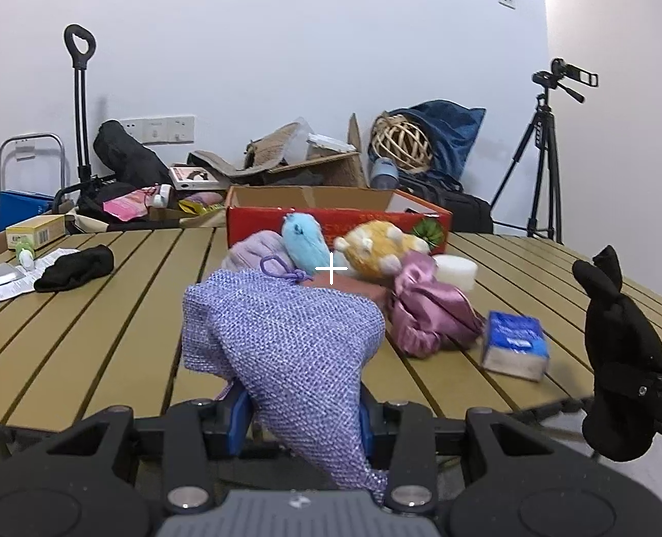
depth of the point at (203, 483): 5.9 cm.
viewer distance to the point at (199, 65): 107.0 cm.
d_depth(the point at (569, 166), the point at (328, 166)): 72.1 cm.
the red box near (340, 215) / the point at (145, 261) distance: 28.0 cm.
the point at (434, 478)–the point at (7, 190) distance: 154.9 cm.
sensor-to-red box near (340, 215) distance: 52.3 cm.
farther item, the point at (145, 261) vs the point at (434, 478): The point at (145, 261).
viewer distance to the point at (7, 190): 99.9 cm.
